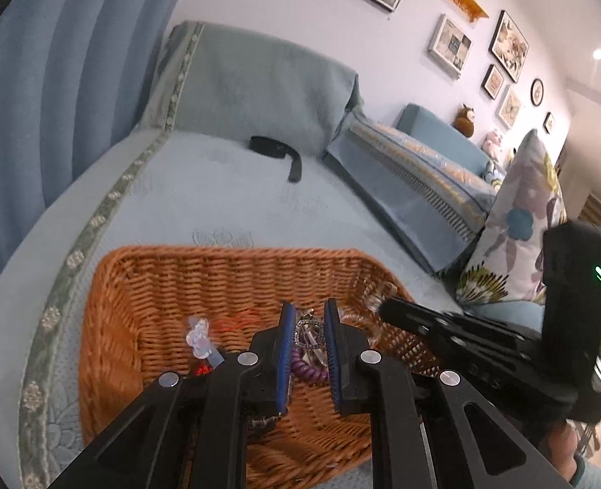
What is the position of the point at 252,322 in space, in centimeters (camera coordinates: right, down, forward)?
(-4.5, 7.4, 23.2)

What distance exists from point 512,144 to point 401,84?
4.445 ft

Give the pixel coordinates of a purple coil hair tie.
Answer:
(307, 369)

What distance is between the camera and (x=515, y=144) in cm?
154.0

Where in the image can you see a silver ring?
[309, 331]

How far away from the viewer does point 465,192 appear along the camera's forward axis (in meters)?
0.51

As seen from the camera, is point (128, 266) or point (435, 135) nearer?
point (128, 266)

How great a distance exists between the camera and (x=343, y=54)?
95.1 centimetres

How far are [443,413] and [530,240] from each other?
487 mm

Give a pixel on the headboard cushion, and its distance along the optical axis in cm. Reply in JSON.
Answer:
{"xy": [265, 90], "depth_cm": 83.3}

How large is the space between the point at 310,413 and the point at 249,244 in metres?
0.24

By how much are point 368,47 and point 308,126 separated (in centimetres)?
57.1

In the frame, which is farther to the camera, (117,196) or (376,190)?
(376,190)

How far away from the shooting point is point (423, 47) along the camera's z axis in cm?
97.5

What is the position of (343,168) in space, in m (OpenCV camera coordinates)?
(0.154, -0.275, 0.899)

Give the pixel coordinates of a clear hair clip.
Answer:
[200,337]

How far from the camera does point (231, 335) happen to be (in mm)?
212

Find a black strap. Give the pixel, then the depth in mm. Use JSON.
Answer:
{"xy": [277, 153], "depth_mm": 842}

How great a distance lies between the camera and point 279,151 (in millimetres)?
845

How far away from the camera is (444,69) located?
1.08 metres

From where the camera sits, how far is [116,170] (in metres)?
0.42

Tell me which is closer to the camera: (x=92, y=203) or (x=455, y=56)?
(x=92, y=203)

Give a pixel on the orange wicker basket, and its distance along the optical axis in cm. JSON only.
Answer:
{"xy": [152, 278], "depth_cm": 19.2}
